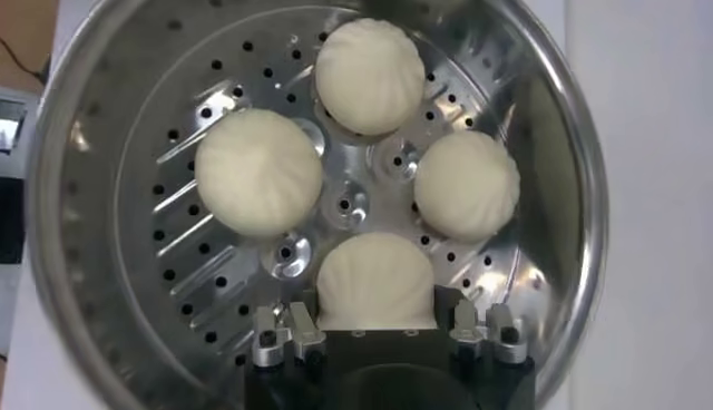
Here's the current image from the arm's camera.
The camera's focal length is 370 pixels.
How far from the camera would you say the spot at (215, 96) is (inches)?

Roughly 10 in

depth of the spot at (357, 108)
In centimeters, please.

Roughly 23 cm

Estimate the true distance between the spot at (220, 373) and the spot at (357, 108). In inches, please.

Roughly 7 in

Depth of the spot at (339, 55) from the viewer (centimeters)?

Roughly 22 cm

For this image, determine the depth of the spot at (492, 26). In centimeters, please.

Roughly 24 cm

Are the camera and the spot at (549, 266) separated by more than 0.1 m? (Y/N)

Y

